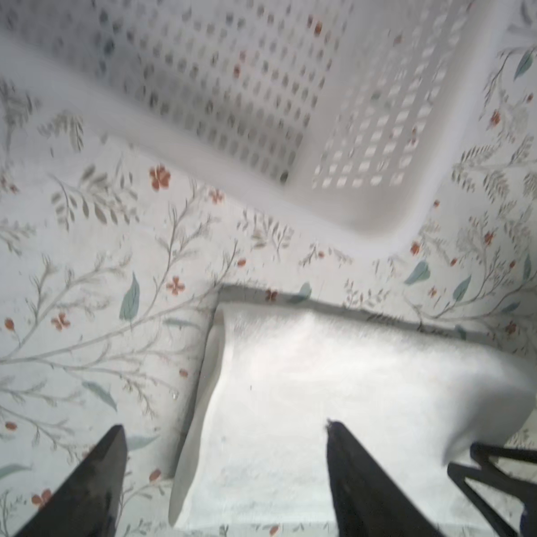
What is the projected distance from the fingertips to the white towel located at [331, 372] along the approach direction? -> 149 millimetres.
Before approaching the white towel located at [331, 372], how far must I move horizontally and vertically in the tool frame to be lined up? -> Right by 101 millimetres, down by 119 millimetres.
